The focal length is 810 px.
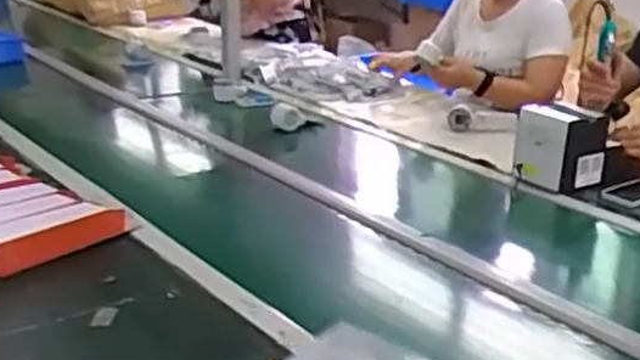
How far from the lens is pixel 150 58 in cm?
264.6

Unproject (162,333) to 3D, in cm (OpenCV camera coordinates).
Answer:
(-19.8, 19.5, 104.0)

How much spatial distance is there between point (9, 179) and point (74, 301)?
0.418m

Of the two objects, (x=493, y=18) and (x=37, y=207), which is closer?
(x=37, y=207)

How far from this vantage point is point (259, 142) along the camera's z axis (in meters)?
1.902

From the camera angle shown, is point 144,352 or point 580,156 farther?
point 580,156

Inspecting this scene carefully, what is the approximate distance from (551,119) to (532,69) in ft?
2.201

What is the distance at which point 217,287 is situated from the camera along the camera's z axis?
45.21 inches

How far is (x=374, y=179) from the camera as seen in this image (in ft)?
6.426

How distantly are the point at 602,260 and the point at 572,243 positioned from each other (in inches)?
42.41

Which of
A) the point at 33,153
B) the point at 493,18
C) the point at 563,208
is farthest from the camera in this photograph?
the point at 493,18

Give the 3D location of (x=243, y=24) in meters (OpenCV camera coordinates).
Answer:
(-0.258, -0.537, 2.888)

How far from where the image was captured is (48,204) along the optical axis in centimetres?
129.6

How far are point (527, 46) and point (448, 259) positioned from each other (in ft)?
3.414

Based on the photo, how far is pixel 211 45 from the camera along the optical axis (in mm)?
2806

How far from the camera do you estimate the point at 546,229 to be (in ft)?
5.115

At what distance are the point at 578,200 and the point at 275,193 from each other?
59.0 cm

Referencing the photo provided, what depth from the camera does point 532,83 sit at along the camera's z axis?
6.964 feet

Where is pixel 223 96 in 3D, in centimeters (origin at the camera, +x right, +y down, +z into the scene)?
(-25.4, -22.1, 221.3)

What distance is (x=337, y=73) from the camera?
223.6 cm

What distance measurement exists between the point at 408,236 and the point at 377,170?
62.9 centimetres

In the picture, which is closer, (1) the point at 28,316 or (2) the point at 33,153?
(1) the point at 28,316

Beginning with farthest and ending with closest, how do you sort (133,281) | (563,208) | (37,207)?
(563,208) → (37,207) → (133,281)
